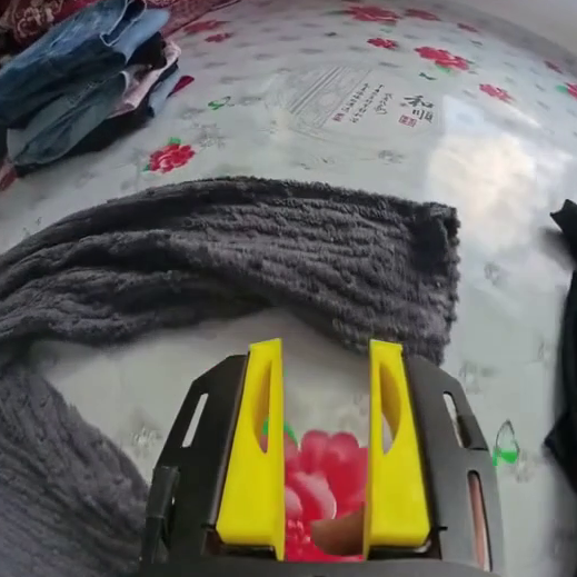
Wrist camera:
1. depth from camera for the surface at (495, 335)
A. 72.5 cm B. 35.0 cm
B
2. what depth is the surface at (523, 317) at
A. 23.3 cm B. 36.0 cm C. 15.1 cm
B
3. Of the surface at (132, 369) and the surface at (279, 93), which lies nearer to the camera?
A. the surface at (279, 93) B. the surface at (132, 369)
B
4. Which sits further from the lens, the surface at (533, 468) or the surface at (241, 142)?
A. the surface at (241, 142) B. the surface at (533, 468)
A
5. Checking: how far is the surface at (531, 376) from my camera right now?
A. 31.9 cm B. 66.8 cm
A
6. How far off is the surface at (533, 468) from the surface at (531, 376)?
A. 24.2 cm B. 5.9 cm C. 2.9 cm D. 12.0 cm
D
